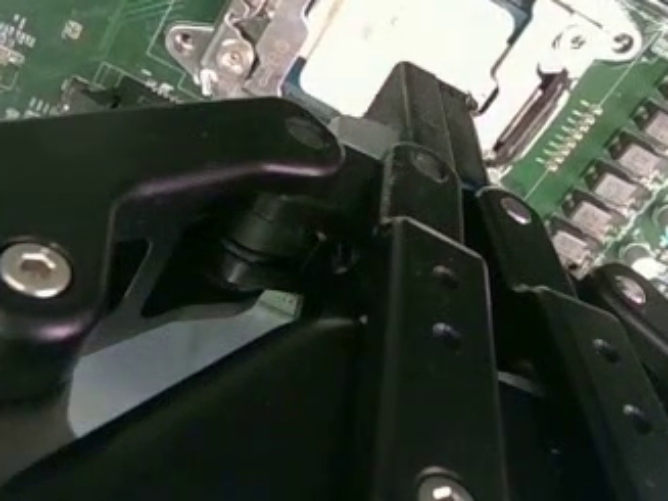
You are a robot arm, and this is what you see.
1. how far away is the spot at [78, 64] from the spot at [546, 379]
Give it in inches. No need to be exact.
I'd say 6 in.
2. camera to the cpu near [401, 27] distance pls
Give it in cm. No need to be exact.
Somewhere near 19 cm.
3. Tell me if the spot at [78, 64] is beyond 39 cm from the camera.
No.
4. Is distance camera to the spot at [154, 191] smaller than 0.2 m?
Yes.
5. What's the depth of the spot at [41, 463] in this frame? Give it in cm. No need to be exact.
7 cm or so.
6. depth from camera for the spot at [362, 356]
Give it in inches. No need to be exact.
The depth is 3 in.
